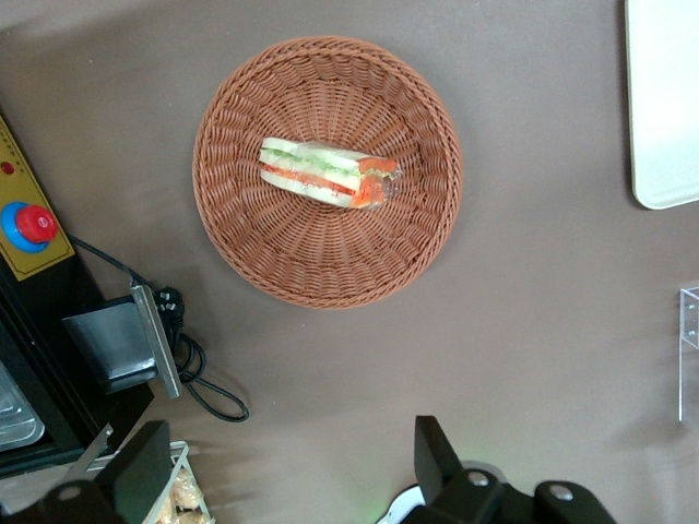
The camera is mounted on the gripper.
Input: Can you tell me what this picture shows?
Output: It shows a wrapped sandwich in a round wicker basket on a grey surface, with a black machine and a coiled black cable on the left and dark gripper parts along the bottom.
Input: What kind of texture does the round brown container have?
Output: It has a woven, wicker-like texture.
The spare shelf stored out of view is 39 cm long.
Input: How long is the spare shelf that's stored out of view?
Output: The spare shelf is 39 cm long.
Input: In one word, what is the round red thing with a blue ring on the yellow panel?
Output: Button
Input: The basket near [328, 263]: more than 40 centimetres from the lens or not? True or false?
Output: true
